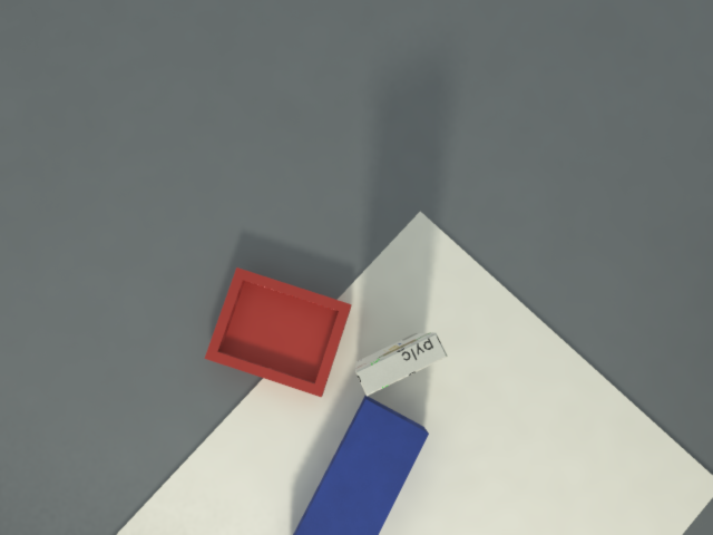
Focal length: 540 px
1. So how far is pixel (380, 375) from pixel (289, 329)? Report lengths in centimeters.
Approx. 12.4 cm
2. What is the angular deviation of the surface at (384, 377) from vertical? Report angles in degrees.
Approx. 89 degrees
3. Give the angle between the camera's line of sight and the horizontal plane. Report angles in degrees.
Approx. 83 degrees
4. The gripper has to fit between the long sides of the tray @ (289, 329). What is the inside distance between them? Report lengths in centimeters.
Approx. 5.4 cm
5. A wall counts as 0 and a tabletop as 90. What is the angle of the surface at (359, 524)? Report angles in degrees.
Approx. 90 degrees
